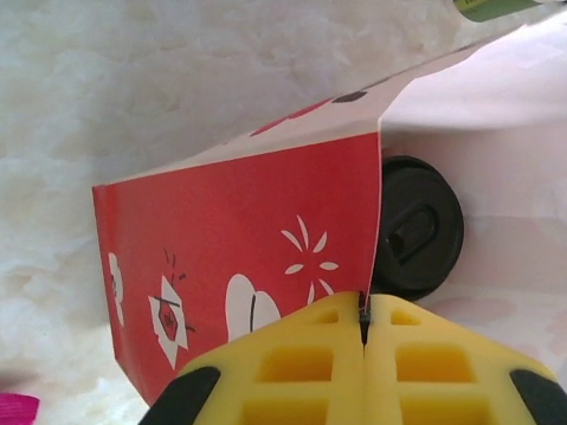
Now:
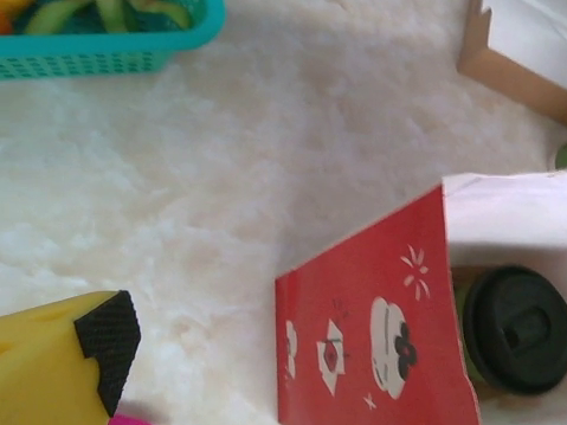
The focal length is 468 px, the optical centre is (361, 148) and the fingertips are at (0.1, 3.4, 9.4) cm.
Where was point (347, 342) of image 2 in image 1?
[189, 312]
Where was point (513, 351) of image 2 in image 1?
[398, 258]
